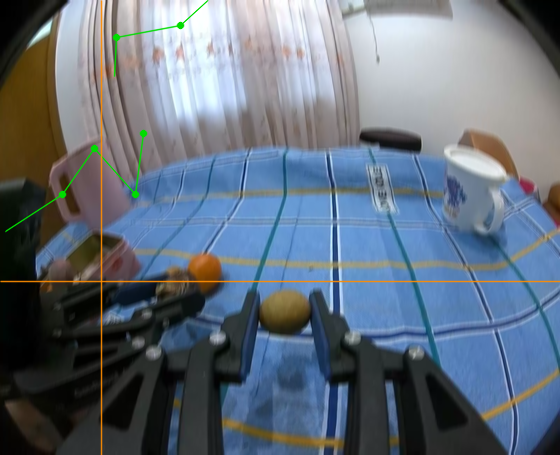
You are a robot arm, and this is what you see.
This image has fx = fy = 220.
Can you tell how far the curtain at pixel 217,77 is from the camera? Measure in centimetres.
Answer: 96.3 centimetres
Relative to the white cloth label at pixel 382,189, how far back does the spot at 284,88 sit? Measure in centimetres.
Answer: 99.9 centimetres
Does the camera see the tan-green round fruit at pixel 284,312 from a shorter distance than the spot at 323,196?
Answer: Yes
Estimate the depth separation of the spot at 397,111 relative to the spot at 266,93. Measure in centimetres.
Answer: 52.5 centimetres
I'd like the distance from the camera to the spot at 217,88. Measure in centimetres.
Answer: 101.0 centimetres
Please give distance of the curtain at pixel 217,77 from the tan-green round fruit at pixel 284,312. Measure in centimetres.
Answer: 138.1 centimetres
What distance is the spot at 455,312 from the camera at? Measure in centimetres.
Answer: 13.4 centimetres
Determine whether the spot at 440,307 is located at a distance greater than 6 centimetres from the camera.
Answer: Yes
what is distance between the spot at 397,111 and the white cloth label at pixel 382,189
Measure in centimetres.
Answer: 222.8 centimetres
